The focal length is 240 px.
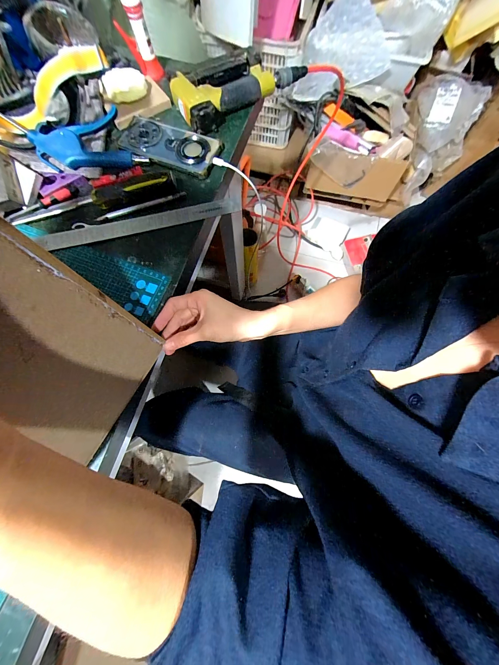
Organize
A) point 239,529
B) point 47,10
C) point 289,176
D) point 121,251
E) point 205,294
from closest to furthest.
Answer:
point 239,529
point 205,294
point 121,251
point 47,10
point 289,176

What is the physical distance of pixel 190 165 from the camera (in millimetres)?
397

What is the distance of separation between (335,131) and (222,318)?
97.9 centimetres

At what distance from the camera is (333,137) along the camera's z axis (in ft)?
2.962

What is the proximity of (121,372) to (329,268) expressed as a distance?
1137 millimetres

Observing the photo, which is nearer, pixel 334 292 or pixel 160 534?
pixel 160 534

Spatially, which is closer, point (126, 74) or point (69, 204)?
point (69, 204)

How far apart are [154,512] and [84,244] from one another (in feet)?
1.238

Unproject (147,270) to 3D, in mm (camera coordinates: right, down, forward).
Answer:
(-148, -91, 356)

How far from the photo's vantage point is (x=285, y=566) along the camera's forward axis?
0.509 ft

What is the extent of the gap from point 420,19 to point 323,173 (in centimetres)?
50.8

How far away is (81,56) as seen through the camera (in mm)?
320

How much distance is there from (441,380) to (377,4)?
1.327 meters

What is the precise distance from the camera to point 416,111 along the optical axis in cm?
97.0

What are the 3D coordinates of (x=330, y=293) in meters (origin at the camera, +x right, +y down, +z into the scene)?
(0.126, -0.061, 0.381)

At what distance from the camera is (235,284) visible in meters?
0.998

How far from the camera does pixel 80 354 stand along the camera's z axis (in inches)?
7.45

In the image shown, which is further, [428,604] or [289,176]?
[289,176]

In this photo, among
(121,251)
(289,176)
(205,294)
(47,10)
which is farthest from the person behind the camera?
(289,176)

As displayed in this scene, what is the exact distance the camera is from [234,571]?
0.502 ft

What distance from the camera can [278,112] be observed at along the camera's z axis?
1055mm

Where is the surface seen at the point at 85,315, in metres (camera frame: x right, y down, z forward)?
(-0.118, -0.012, 0.176)

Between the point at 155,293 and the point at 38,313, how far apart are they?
0.681ft
